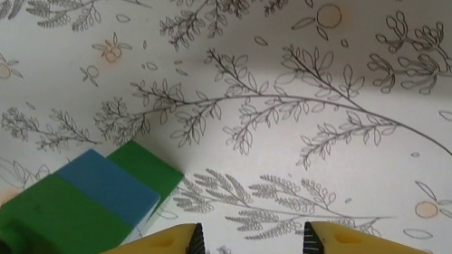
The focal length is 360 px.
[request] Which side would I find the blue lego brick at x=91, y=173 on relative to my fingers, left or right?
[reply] Left.
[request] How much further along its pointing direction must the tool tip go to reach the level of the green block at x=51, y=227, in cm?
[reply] 2 cm.
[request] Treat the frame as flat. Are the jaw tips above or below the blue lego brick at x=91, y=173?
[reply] The jaw tips appear below the blue lego brick at x=91, y=173 in the frame.
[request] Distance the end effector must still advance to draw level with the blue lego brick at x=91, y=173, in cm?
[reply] The blue lego brick at x=91, y=173: 5 cm.
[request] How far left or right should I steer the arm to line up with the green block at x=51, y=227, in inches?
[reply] Just about 3 in to the left.
